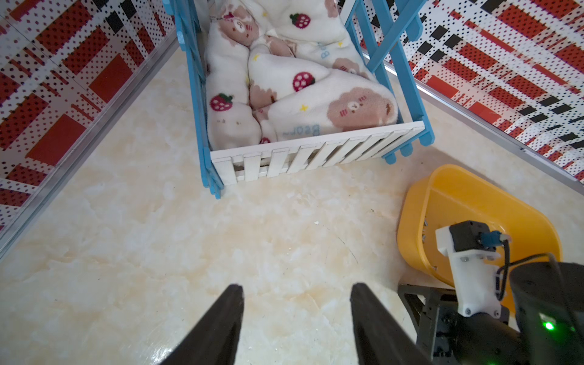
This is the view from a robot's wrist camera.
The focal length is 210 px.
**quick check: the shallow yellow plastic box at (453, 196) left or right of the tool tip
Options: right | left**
right

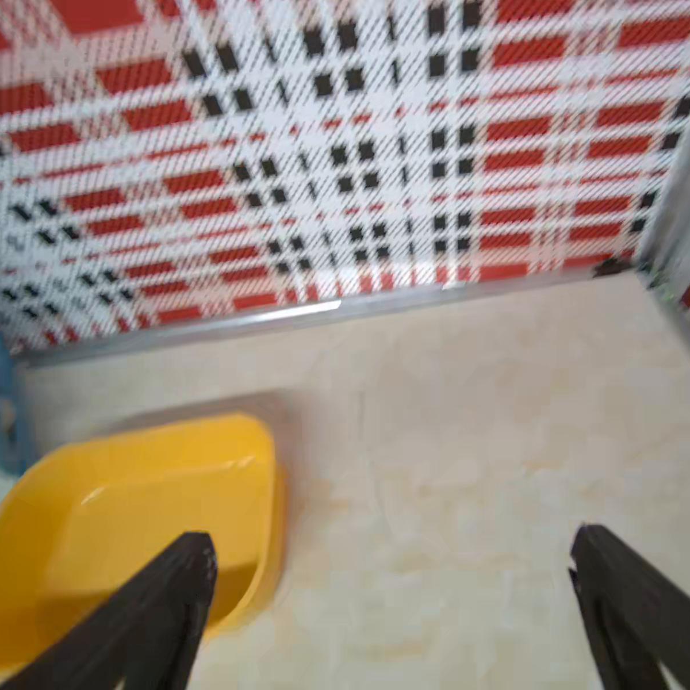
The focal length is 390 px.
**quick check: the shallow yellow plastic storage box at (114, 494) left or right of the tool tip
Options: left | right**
left

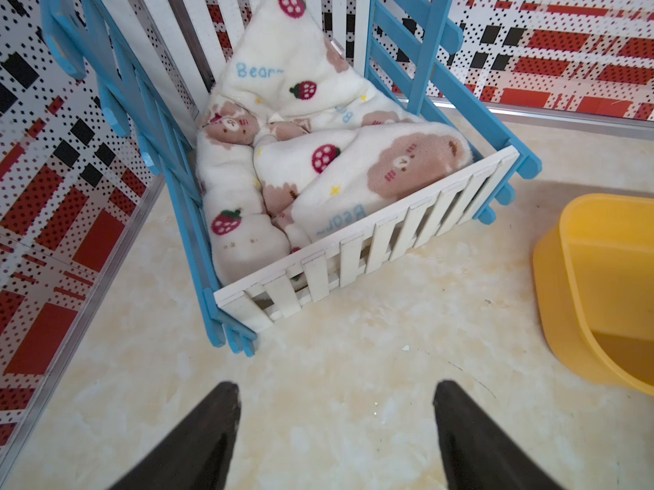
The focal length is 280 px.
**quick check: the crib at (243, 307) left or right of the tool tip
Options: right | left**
left

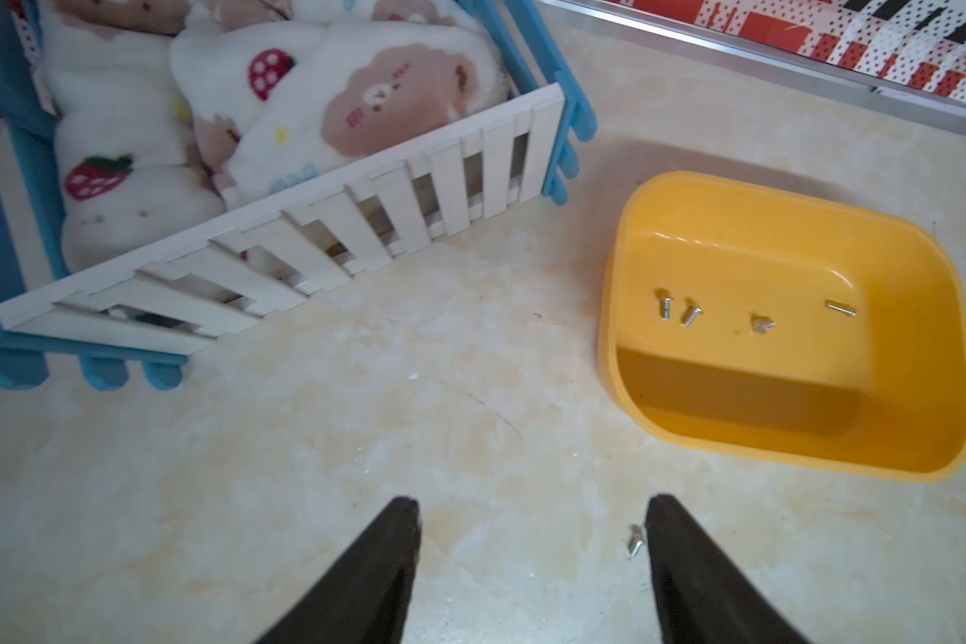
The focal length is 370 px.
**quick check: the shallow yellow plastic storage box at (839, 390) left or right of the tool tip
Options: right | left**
right

